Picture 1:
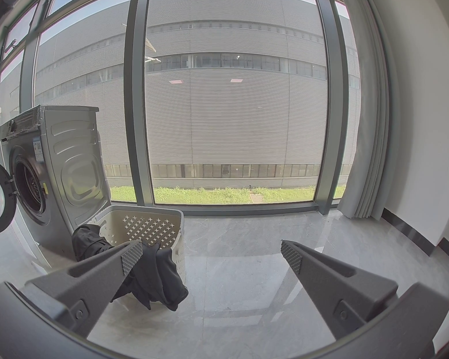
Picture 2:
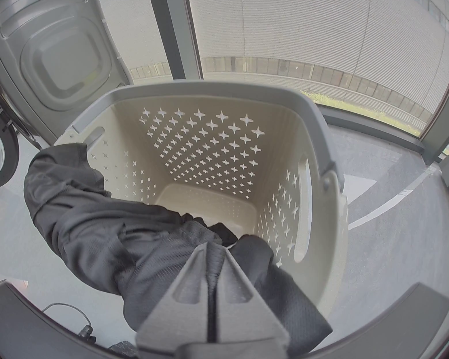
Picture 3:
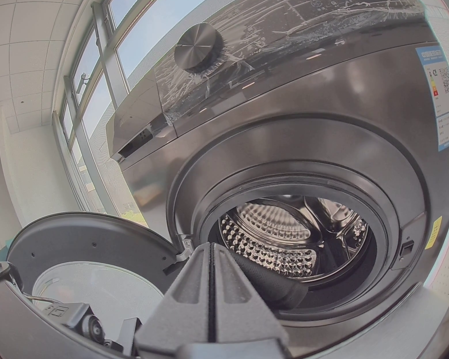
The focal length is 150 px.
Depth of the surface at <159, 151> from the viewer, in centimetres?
22 cm.
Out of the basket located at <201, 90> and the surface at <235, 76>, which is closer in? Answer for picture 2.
The basket located at <201, 90>.
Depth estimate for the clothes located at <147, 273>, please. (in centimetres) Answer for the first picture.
36 cm.
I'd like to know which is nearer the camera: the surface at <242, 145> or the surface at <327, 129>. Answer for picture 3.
The surface at <327, 129>.
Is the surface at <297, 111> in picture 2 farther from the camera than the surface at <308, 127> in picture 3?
Yes.
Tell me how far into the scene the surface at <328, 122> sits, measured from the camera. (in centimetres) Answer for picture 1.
102 cm.
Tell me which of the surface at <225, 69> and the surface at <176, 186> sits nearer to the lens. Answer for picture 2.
The surface at <176, 186>.
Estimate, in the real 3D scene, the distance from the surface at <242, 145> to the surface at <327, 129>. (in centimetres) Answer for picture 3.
9 cm.
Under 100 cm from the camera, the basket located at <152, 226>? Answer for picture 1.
Yes.
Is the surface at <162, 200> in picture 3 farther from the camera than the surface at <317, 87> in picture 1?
No.
